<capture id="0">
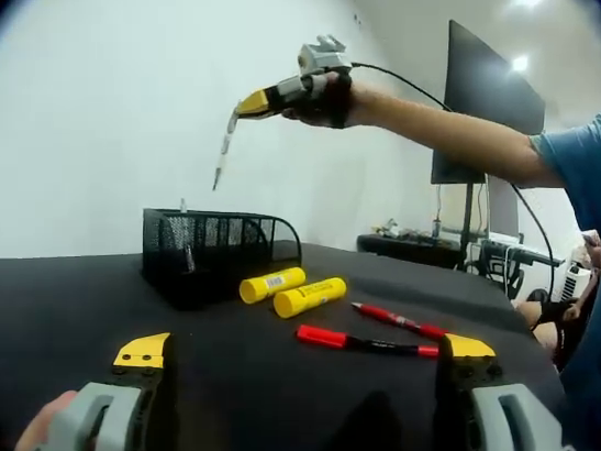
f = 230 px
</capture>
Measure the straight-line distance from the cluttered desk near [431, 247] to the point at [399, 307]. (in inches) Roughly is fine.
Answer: 42
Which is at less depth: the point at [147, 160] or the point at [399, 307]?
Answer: point at [399, 307]
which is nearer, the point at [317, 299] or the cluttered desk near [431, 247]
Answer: point at [317, 299]
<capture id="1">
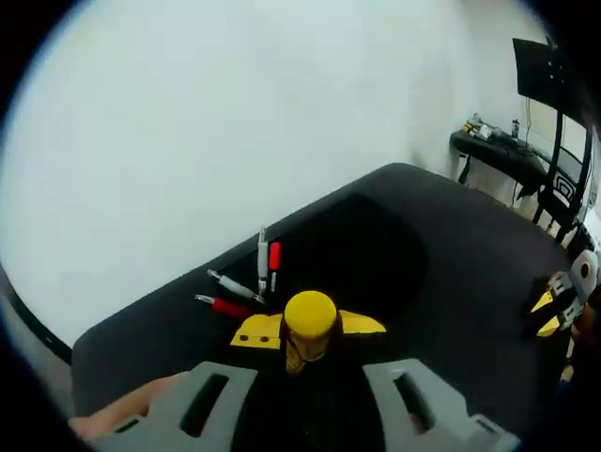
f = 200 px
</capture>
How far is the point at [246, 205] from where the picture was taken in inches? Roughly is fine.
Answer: 15
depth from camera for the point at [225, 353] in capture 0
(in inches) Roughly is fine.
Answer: 6
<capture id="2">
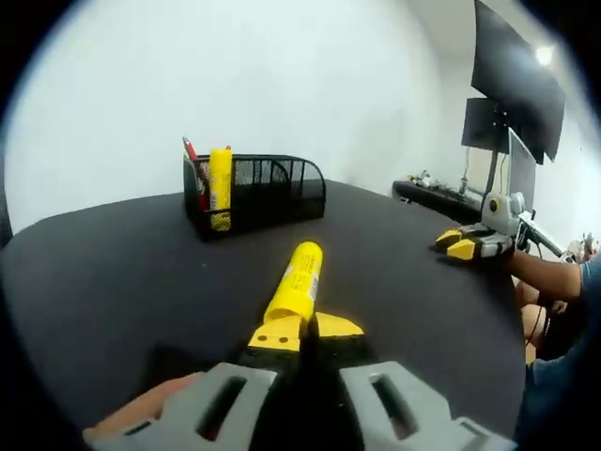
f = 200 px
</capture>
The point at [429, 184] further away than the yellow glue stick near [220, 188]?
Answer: Yes
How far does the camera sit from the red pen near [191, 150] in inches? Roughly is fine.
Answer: 9
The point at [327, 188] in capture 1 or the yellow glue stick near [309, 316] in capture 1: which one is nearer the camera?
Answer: yellow glue stick near [309, 316] in capture 1
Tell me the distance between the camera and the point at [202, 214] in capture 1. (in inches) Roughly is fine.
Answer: 13
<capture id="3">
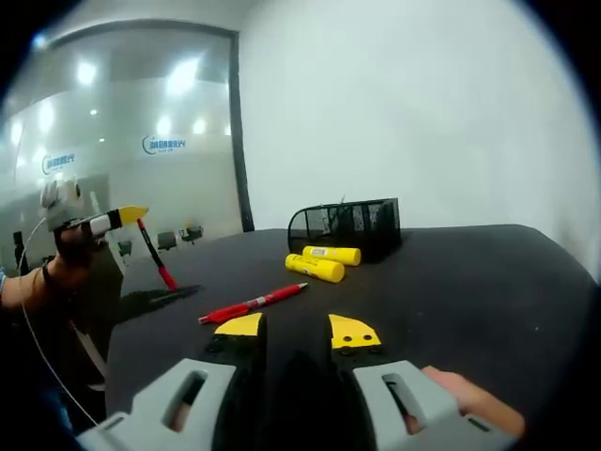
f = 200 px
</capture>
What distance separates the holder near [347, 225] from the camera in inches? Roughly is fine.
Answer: 17
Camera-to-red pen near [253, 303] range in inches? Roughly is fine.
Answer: 9
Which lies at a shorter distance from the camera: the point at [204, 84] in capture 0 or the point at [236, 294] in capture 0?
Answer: point at [236, 294] in capture 0
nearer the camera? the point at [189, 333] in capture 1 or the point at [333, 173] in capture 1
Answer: point at [189, 333] in capture 1
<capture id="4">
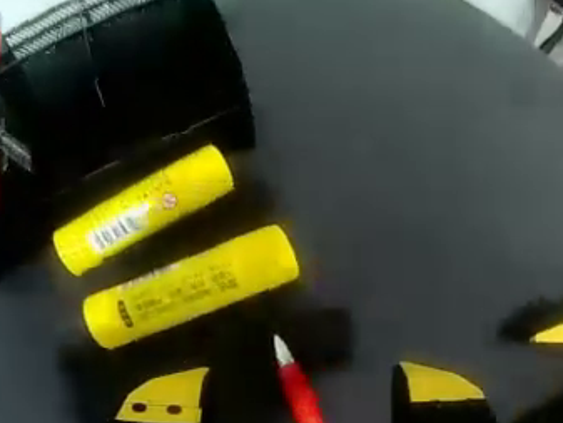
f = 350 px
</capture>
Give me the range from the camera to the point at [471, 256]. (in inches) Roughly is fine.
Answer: 8
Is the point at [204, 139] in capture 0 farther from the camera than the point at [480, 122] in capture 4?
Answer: Yes
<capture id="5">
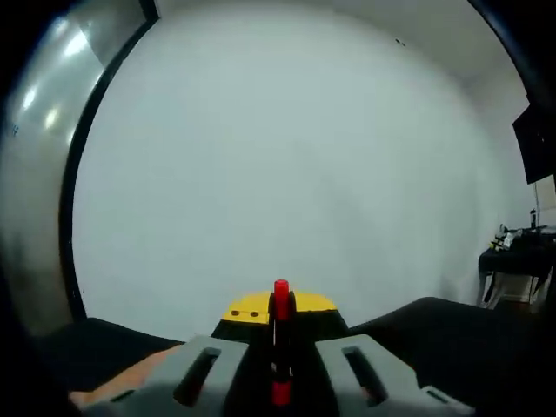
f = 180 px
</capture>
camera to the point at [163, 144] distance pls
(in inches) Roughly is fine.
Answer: 16
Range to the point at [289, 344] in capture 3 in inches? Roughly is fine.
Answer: 6
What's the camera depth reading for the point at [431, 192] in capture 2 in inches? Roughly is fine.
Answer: 42
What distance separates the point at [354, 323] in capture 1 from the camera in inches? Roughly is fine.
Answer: 4
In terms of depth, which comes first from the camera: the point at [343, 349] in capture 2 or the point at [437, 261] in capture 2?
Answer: point at [343, 349] in capture 2
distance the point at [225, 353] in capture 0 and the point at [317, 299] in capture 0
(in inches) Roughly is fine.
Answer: 5
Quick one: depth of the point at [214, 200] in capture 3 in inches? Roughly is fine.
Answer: 40
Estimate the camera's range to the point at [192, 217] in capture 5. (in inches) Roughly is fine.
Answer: 16
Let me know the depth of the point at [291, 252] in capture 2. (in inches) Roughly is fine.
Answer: 9
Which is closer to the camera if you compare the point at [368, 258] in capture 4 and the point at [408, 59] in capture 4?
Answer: point at [368, 258] in capture 4
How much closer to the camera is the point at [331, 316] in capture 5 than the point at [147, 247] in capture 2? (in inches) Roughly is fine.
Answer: 5
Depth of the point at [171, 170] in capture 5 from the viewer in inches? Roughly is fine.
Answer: 16
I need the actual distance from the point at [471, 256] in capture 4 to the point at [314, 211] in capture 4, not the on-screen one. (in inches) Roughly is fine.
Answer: 4
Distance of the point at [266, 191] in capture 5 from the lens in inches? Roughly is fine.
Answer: 17
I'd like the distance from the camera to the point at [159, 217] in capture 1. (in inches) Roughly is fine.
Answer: 11
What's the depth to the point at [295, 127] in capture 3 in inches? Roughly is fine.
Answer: 30
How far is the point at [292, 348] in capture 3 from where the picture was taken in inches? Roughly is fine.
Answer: 6
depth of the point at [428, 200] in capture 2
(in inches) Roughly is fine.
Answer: 43
